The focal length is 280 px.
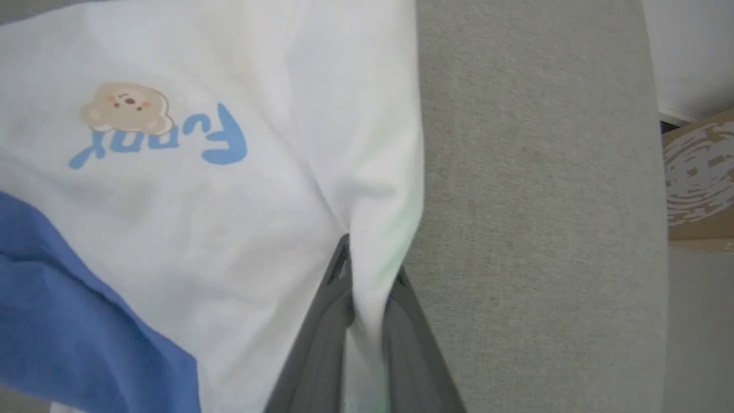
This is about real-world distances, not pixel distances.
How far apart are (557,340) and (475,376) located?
54 millimetres

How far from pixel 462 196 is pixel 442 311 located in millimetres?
63

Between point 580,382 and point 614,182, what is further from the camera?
point 614,182

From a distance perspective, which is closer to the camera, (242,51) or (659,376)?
(242,51)

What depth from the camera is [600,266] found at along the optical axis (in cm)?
17.1

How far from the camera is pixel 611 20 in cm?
22.4

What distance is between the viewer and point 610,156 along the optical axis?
18.9 cm

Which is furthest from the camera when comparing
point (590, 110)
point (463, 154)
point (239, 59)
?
point (590, 110)

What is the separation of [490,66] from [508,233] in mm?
106

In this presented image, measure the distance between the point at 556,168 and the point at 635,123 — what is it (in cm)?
9.4

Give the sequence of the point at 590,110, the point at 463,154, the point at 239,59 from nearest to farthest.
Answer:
the point at 239,59, the point at 463,154, the point at 590,110

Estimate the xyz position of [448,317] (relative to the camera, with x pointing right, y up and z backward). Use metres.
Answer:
(0.043, -0.059, -0.147)

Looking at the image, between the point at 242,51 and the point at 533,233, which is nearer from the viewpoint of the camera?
the point at 242,51

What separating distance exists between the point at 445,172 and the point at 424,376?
120 mm

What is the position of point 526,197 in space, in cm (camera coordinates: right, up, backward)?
(9.5, 0.5, -16.6)

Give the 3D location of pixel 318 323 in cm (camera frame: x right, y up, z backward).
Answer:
(-1.1, -2.8, -6.7)

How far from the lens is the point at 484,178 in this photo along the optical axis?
0.531 feet

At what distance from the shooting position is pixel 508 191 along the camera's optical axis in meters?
0.16

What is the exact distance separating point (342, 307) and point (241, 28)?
5.51 inches

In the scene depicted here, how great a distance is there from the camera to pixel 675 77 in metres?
0.50

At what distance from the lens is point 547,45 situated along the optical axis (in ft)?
0.64

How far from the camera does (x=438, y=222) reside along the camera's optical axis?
0.15m

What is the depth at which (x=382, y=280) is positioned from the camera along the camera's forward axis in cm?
7.8
